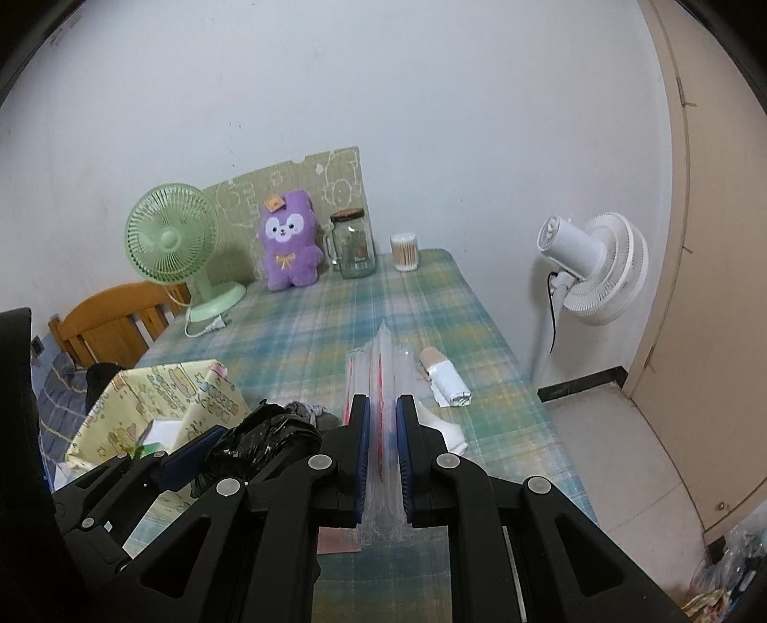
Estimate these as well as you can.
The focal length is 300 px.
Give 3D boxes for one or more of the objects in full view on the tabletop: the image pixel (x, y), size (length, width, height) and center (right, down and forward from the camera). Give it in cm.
- white tissue roll: [443, 374]; [5.5, 2.7, 1.9]; [7.1, 8.0, 31.0] cm

